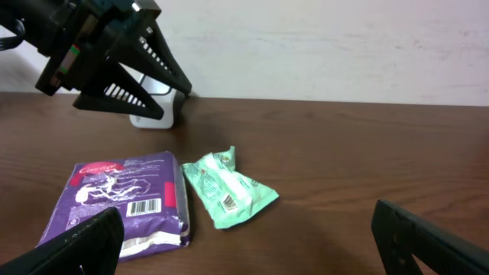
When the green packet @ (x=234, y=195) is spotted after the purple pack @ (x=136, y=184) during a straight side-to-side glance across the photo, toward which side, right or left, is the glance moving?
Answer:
right
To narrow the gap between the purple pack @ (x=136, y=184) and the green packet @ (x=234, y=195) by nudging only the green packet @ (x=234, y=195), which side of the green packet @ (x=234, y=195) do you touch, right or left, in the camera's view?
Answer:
right
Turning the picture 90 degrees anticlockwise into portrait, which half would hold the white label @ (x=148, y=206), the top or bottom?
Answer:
bottom
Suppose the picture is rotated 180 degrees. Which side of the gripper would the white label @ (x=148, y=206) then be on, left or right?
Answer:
right
